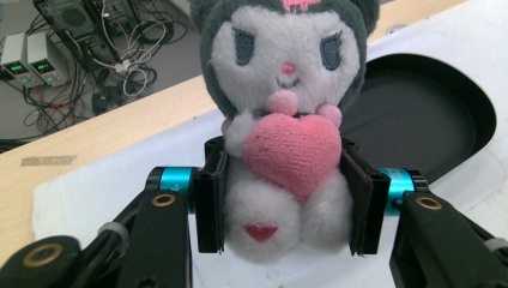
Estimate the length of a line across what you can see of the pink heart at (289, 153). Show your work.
True span ≈ 2.3 cm
Edge pixels: (272, 183), (314, 114)
Span in pixels = √((314 − 272)² + (183 − 114)²) = 81 px
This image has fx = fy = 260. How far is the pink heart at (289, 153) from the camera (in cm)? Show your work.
Distance from the camera = focal length × true span / span in pixels = 260 × 2.3 / 81 = 7.4 cm
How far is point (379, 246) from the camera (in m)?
0.24
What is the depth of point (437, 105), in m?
0.32
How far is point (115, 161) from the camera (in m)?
0.30
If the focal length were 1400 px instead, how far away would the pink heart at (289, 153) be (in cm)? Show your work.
Distance from the camera = focal length × true span / span in pixels = 1400 × 2.3 / 81 = 39.8 cm
